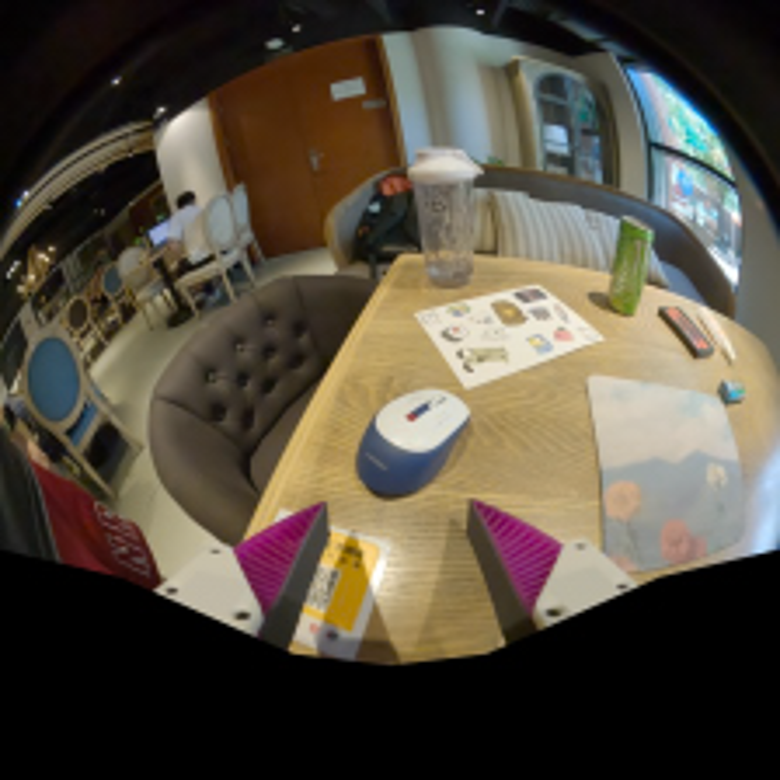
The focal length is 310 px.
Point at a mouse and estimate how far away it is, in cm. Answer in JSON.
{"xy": [409, 440], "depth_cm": 23.2}
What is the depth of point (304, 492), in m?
0.25
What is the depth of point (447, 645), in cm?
14.5
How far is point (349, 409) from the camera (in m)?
0.31
